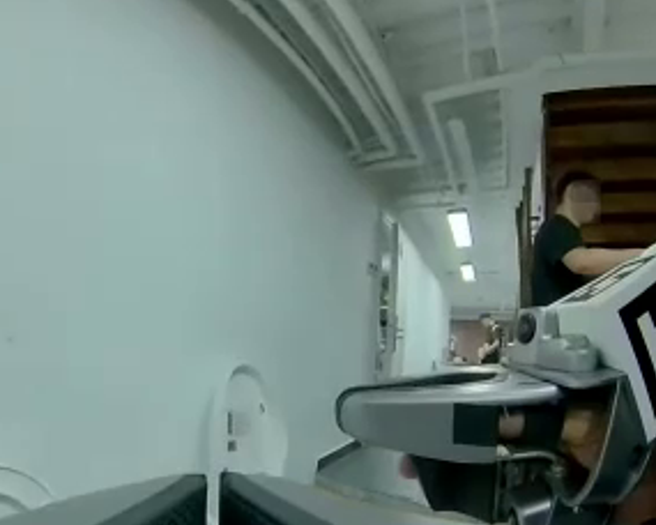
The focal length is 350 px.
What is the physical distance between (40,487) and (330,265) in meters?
1.888

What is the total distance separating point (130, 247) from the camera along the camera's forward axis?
0.983 meters

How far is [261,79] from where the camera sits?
180.0 cm

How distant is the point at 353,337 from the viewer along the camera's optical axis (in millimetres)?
2477

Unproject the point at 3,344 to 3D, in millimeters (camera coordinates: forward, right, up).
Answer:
(595, -786, -188)

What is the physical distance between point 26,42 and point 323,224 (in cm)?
175.0

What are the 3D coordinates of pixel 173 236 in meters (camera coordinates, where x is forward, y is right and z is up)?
(1.153, -0.536, 0.105)

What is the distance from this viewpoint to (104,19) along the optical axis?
98.3cm

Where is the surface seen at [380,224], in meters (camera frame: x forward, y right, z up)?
(3.183, 0.465, 0.332)

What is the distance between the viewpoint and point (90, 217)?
0.872 meters

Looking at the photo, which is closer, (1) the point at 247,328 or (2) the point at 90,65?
(2) the point at 90,65

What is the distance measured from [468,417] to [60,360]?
0.985 m

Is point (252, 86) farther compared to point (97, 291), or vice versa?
point (252, 86)

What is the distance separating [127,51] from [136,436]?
138.4 cm

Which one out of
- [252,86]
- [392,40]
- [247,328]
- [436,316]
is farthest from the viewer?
[436,316]

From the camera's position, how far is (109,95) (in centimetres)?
97.4

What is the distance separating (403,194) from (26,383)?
2.985 meters

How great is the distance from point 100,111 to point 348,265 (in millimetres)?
1833

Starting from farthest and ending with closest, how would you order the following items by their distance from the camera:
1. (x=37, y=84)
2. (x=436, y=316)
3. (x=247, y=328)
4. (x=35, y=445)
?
(x=436, y=316) > (x=247, y=328) > (x=37, y=84) > (x=35, y=445)

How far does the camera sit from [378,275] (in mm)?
2930

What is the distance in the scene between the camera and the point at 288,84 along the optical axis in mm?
2059

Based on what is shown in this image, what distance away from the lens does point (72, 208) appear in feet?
2.699
